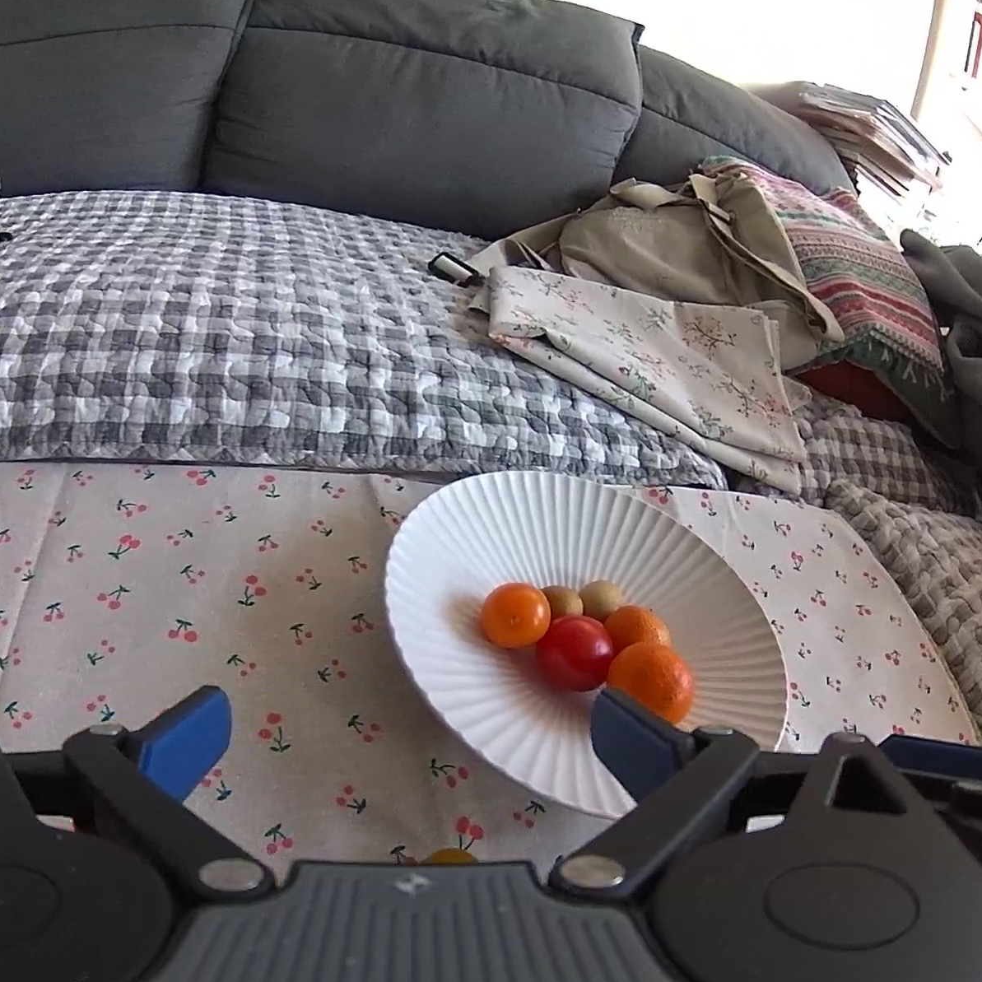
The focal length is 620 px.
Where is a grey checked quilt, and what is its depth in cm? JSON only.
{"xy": [137, 325], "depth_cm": 35.9}
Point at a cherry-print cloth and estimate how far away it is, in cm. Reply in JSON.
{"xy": [32, 604], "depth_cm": 26.4}
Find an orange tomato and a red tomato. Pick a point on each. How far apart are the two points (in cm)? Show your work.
Orange tomato: at (517, 612), depth ~ 27.5 cm
Red tomato: at (576, 652), depth ~ 27.5 cm
Gap in the image plane ~ 3.4 cm
Depth gap = 27.5 - 27.5 = 0.0 cm
Straight-line distance = sqrt(gap in the image plane**2 + depth gap**2) = sqrt(3.4**2 + 0.0**2) = 3.4 cm
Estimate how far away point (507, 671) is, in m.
0.28
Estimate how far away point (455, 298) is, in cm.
52.1
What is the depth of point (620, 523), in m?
0.35
